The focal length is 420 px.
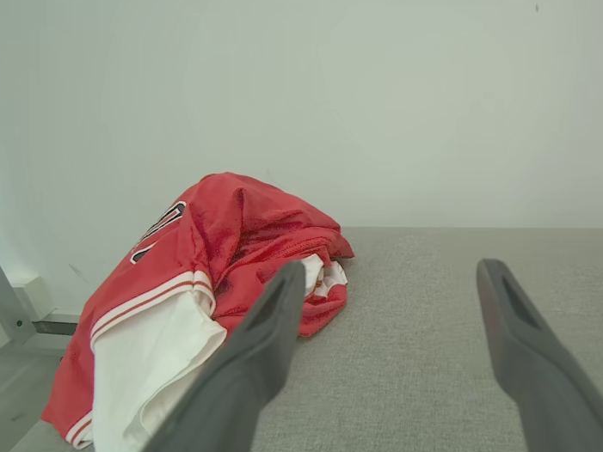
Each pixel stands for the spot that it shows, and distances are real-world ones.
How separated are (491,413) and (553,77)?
504 mm

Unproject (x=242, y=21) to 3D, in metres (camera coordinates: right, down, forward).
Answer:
(-0.082, -0.300, 0.664)

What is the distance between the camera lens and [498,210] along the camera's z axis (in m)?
0.628

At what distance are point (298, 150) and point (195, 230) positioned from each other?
0.382m

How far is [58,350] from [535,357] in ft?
3.556

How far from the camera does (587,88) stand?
1.735 ft

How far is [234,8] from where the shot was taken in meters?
0.661

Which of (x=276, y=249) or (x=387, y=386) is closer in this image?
(x=387, y=386)

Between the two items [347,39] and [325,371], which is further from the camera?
[347,39]

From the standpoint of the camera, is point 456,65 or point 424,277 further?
point 456,65

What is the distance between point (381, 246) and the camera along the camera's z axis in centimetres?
47.2

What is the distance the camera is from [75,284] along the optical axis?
99.2 cm

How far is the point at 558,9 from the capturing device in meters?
0.513

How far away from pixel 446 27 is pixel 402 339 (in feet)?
1.516

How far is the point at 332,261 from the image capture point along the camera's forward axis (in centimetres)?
41.4

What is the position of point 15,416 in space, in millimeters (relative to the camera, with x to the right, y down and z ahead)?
(-566, 383, 908)

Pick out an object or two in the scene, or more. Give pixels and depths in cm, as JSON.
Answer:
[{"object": "garment", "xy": [196, 304], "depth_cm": 31.9}]

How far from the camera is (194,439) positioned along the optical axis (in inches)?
2.55
